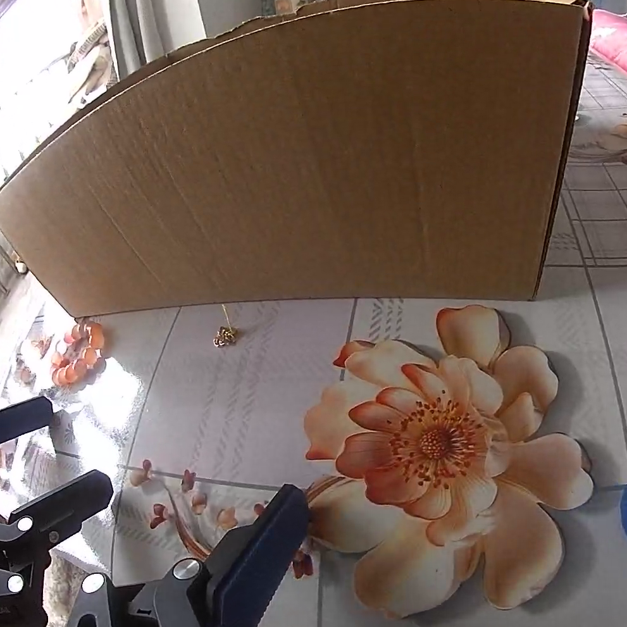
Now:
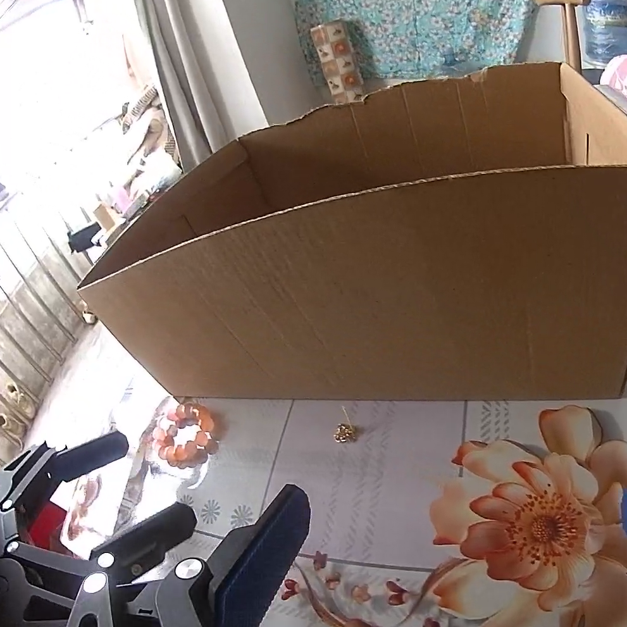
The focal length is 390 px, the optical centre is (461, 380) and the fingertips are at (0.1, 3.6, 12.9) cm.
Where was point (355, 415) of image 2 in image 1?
[238, 317]
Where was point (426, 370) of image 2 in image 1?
[307, 256]
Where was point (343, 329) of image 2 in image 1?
[218, 208]
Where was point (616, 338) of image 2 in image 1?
[528, 222]
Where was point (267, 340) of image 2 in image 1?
[147, 230]
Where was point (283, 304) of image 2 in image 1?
[159, 182]
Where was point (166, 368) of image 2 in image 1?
[63, 283]
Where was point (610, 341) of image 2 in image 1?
[520, 225]
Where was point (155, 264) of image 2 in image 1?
[49, 155]
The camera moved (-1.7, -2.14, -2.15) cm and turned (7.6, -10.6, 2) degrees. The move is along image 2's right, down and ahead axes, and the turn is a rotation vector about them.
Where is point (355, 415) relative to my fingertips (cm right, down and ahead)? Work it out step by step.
Match in image 1: (238, 317)
Lens distortion: too large to triangulate
Depth by eye ≈ 19.2 cm
Right of the camera ≈ -5.4 cm
Down from the camera ≈ 1.8 cm
Offset = (right, down, depth) - fingertips = (-5.4, 1.8, 19.2) - (0.1, 3.6, 12.9) = (-5.5, -1.8, 6.3) cm
Would the fingertips close on that exact spot? no
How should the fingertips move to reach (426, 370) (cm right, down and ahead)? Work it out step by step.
Match in image 1: (307, 256)
Lens distortion: too large to triangulate
Depth by eye ≈ 16.7 cm
Right of the camera = (x - centre x) · depth / focal length = (426 - 461) · 16.7 / 390 = -1.5 cm
Down from the camera = (y - centre y) · depth / focal length = (370 - 380) · 16.7 / 390 = -0.4 cm
Offset = (right, down, depth) - fingertips = (-1.5, -0.4, 16.7) - (0.1, 3.6, 12.9) = (-1.6, -4.0, 3.8) cm
Would the fingertips close on that exact spot? no
